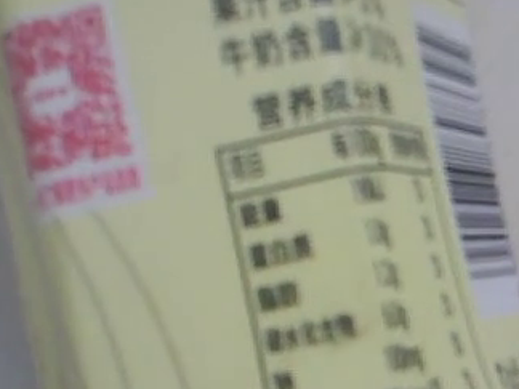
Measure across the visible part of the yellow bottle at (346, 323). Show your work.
Actual size ≈ 5.3 cm
Edge pixels: (41, 383), (516, 290)
Size in the image = √((516 - 41)² + (383 - 290)²) = 484 px
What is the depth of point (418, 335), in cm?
7.4
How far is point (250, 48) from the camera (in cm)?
7.3
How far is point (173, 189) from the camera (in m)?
0.073
